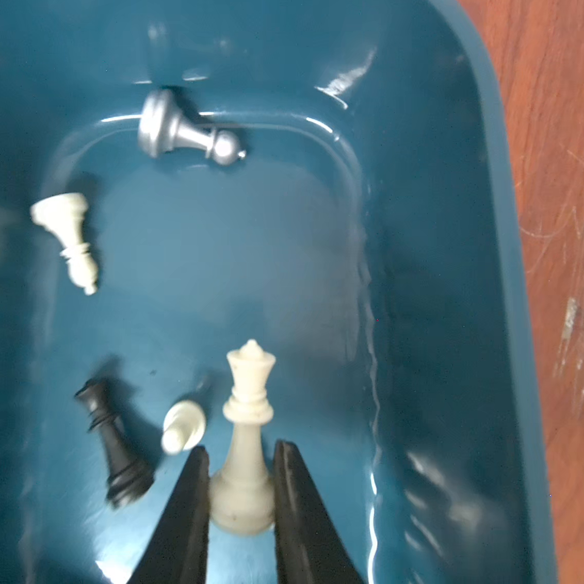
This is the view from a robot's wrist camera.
The silver pawn located at (168, 131) is on the left or the right of the end effector? left
How far forward along the approach axis does the silver pawn located at (168, 131) sit relative to the gripper's fingertips? No need to be exact. Spell it out. eight centimetres
in gripper-cam coordinates, is the silver pawn located at (168, 131) an up move or a down move? up
